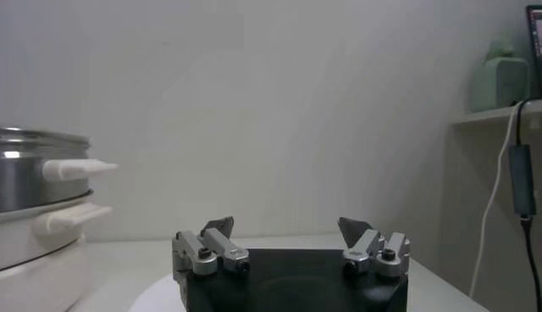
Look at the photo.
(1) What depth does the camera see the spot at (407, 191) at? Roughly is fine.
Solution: 28in
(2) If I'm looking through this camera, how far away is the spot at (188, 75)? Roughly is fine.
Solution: 26in
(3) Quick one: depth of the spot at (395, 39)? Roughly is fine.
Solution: 28in
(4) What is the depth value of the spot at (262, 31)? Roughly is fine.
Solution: 26in
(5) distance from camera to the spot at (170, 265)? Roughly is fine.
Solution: 20in
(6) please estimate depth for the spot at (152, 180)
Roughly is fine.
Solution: 26in
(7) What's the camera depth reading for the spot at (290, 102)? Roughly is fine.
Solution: 27in
